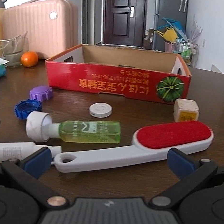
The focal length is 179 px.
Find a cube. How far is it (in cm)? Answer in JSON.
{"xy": [185, 113], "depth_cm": 29.9}
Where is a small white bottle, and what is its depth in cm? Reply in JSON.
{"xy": [13, 150], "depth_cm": 20.3}
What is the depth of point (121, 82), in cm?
37.6
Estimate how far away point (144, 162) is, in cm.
21.9
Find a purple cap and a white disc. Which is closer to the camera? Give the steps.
Purple cap: at (41, 93), depth ≈ 36.8 cm
White disc: at (100, 110), depth ≈ 33.1 cm
Compare the depths: 33.1 < 36.8
Answer: white disc
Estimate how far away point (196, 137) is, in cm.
23.4
